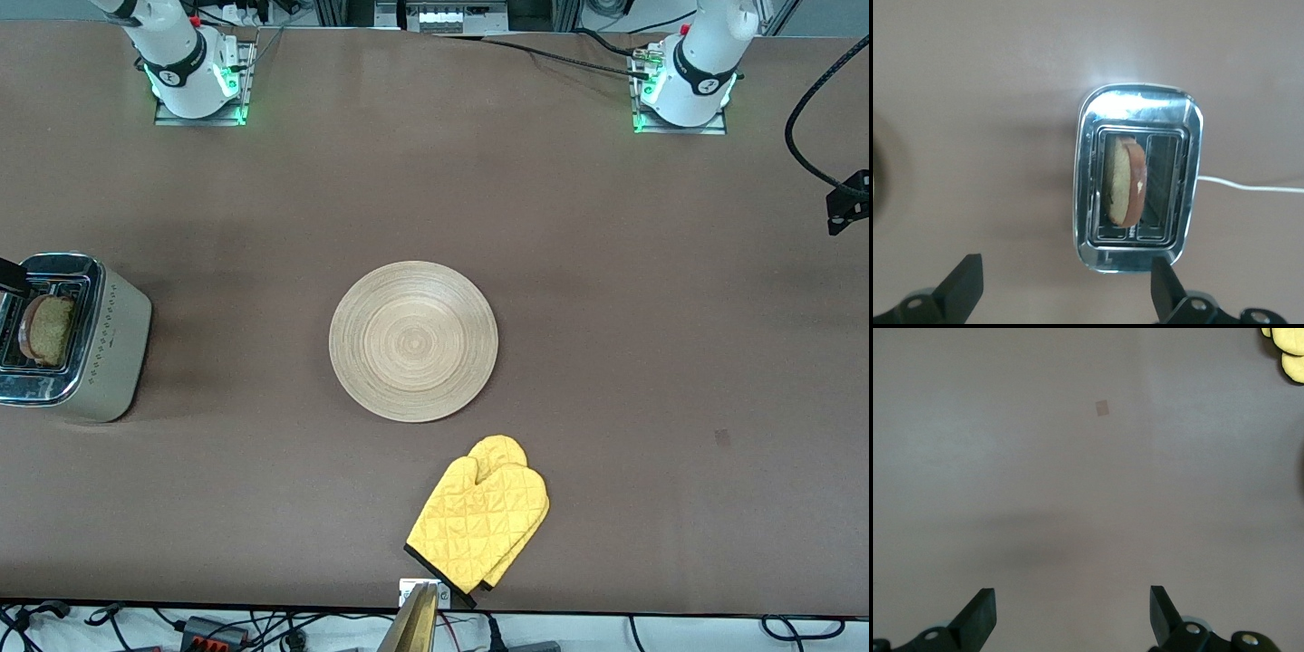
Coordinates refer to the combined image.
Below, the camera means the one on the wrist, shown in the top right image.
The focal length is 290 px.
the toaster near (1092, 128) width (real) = 157 millimetres.
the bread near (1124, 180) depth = 332 millimetres.
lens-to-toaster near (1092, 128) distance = 343 millimetres.
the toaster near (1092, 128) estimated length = 247 millimetres.
